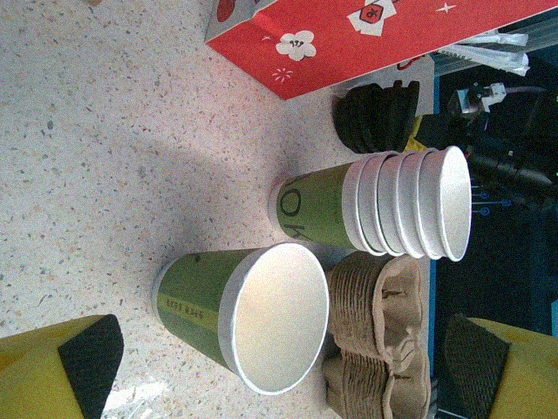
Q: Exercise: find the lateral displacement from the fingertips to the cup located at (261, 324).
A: left by 0.6 inches
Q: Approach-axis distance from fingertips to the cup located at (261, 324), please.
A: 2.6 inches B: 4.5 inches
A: B: 4.5 inches
